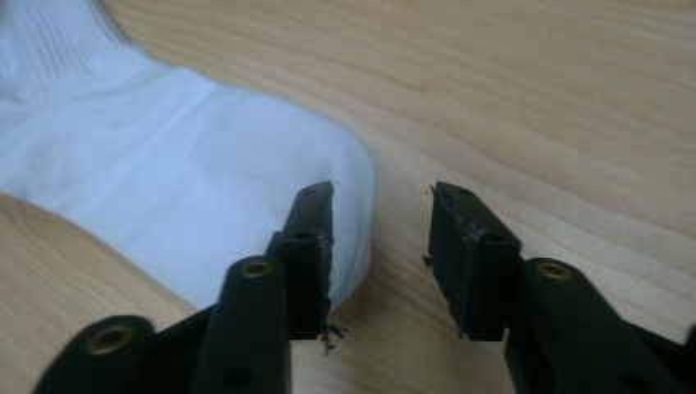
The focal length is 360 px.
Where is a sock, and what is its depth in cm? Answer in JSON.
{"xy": [169, 158], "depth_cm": 15.7}
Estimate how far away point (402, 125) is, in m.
0.153
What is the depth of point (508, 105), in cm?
15.2
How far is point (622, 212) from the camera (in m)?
0.130
